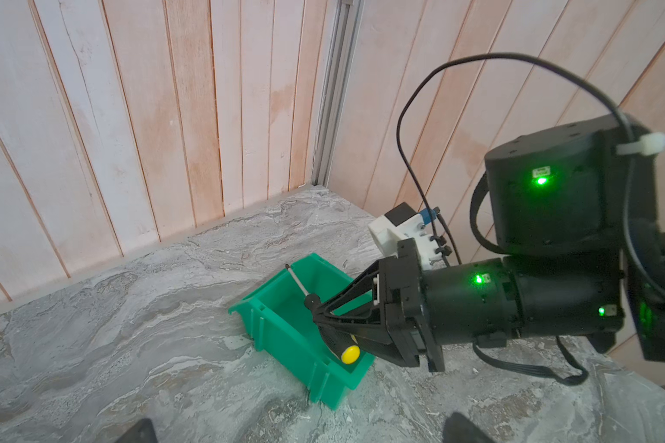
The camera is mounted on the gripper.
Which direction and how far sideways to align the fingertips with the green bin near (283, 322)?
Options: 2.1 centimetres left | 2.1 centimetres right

2.1 centimetres left

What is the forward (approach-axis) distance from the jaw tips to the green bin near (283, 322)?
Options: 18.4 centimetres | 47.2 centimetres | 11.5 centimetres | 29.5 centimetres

18.4 centimetres

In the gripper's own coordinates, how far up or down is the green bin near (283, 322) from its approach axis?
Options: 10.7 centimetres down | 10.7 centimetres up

10.7 centimetres down

